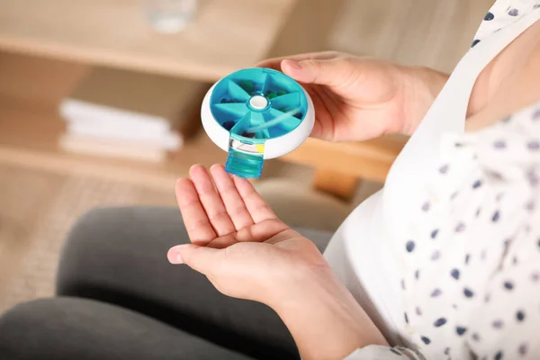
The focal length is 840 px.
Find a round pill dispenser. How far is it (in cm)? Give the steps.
Position in the image: (256, 118)
Opposite edges: (209, 136), (309, 97)
Apparent size = sqrt((309 - 209)**2 + (136 - 97)**2) = 107 px
Actual size ~ 8.7 cm
Distance = focal length * actual size / apparent size = 840 * 8.7 / 107 = 68.3 cm
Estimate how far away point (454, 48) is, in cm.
100.7
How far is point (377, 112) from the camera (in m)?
0.75
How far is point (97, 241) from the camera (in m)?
0.81
